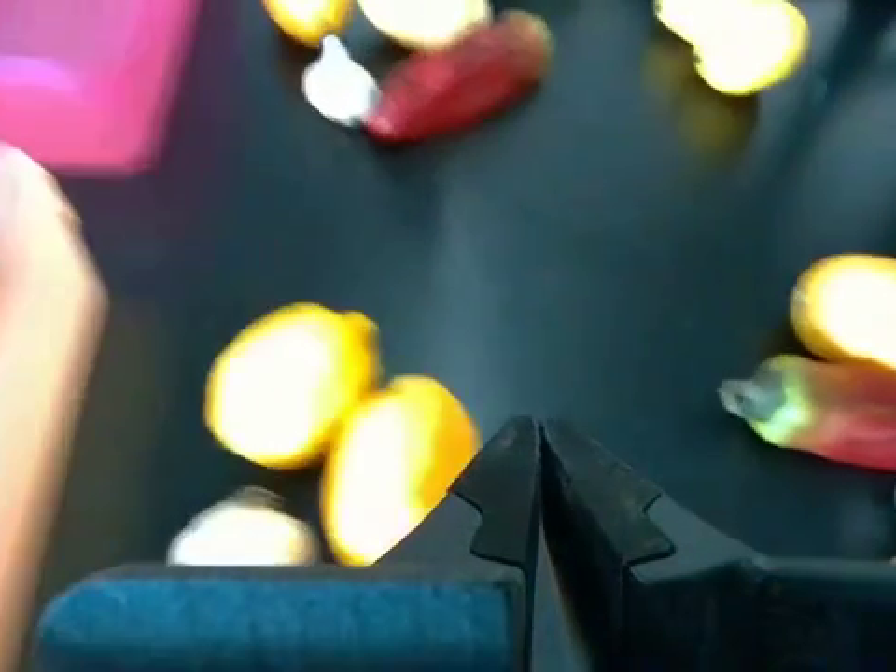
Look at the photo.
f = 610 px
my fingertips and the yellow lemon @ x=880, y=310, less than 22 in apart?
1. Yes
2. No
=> 1
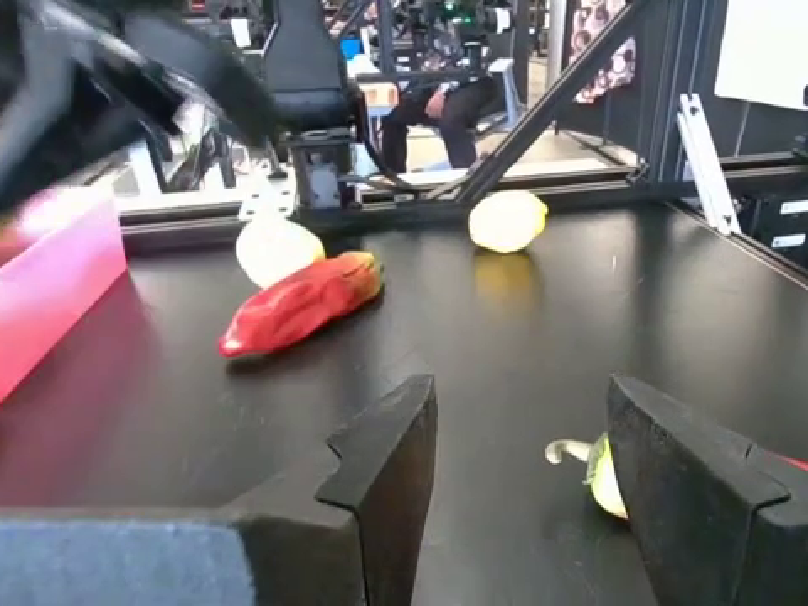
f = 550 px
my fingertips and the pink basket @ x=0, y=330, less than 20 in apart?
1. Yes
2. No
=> 1
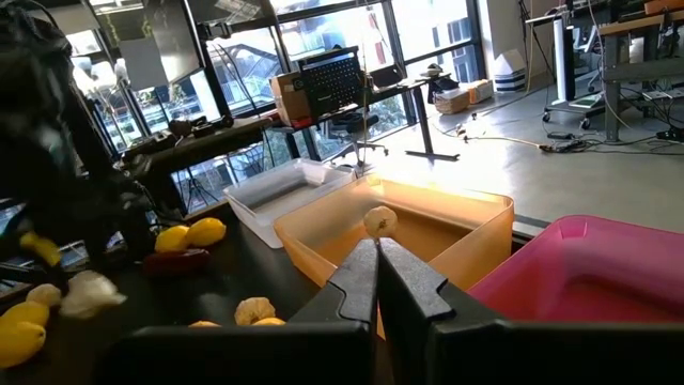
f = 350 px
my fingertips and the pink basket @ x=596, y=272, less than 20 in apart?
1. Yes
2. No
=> 1
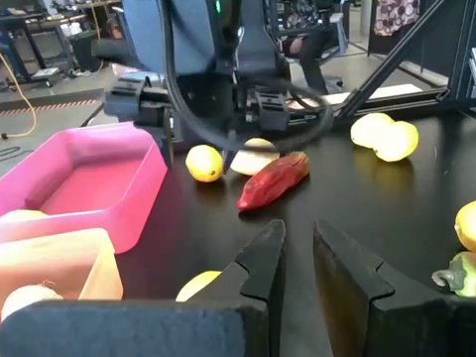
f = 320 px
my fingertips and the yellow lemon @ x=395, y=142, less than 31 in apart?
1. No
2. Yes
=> 2
